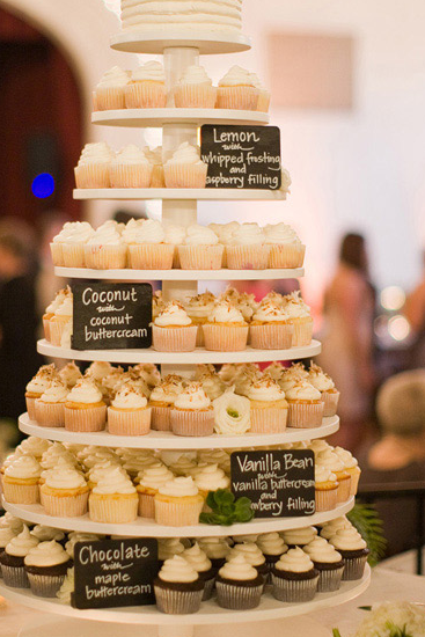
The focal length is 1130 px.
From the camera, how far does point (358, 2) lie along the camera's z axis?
9.20m

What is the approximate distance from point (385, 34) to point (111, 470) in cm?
732

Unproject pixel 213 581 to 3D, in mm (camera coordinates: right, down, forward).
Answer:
(2, 650, 2819)

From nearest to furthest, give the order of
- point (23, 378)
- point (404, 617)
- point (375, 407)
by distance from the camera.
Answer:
point (404, 617) → point (23, 378) → point (375, 407)

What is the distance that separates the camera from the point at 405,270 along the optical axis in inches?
383

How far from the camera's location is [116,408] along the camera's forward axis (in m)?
2.81

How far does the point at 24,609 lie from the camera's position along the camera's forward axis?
131 inches

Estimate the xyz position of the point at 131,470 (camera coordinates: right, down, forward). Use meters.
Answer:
(-0.21, 0.40, 2.98)

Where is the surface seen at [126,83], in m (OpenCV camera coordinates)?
(-0.23, -0.63, 3.01)

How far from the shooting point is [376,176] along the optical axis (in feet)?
31.3

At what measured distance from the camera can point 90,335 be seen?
280cm

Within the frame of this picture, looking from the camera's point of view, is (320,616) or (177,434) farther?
(320,616)

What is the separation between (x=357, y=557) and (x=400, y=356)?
19.4 feet

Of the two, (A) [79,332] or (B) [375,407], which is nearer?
(A) [79,332]

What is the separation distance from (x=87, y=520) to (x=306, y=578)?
0.55 m

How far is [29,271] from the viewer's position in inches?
317

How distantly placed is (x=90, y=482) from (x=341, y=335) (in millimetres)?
5195

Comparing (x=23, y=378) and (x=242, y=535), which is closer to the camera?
(x=242, y=535)

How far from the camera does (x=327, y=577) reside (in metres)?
2.86

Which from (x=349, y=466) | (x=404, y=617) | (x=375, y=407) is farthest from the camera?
(x=375, y=407)

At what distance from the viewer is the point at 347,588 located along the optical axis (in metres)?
2.93

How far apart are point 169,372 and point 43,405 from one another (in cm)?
39

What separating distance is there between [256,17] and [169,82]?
612cm
